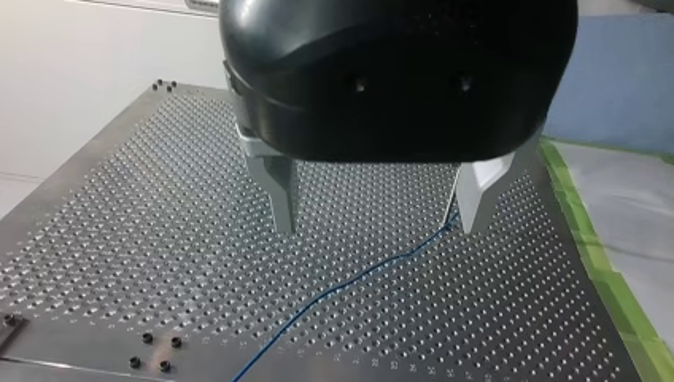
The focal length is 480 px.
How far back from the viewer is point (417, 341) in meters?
0.539

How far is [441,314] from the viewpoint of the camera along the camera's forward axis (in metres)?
0.576

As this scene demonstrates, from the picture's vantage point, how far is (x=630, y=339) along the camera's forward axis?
1.889 feet

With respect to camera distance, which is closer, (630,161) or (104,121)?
(630,161)

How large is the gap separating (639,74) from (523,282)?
889mm

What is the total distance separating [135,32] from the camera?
1.471 metres

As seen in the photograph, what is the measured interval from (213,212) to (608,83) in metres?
1.057

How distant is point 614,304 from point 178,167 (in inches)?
25.91

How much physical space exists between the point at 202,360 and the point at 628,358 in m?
0.471

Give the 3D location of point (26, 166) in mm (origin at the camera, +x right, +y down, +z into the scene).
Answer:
(-1162, -146, 1780)

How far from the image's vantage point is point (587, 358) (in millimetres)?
545

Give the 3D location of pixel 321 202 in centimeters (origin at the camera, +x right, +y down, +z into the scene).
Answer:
(-3.2, -0.5, 74.0)

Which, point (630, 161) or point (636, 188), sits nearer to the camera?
point (636, 188)

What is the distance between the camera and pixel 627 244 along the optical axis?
749mm

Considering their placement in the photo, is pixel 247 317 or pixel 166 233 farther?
pixel 166 233

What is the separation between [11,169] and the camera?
179.4 cm

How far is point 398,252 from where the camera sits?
0.663 m

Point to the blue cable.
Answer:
[342, 287]
